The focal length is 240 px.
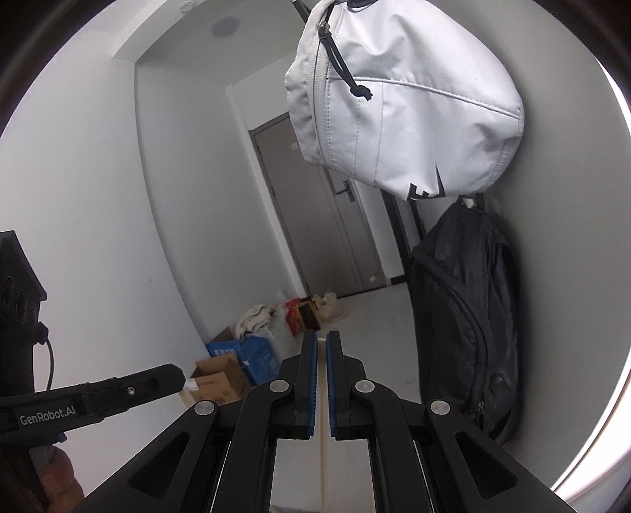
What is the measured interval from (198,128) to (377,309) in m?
2.12

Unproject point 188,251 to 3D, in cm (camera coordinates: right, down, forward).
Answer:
(-81.6, -13.4, 131.7)

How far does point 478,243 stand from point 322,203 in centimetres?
216.6

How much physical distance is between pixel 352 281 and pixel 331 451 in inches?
71.90

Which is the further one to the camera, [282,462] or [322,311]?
[322,311]

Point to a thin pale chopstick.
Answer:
(323, 437)

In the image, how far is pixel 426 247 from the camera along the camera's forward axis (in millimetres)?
319

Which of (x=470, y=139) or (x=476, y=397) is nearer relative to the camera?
(x=470, y=139)

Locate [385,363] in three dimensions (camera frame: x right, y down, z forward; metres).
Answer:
(0.331, 0.470, 1.187)

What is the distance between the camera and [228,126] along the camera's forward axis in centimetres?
201.1

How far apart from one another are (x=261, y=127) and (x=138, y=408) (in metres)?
2.62

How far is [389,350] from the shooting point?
129.9cm

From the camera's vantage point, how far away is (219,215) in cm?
167.7

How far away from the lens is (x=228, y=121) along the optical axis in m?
2.00

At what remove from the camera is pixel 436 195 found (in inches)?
8.76

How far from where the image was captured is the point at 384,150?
0.19m

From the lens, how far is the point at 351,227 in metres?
2.29

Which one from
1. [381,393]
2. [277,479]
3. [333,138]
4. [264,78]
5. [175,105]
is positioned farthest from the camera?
[264,78]
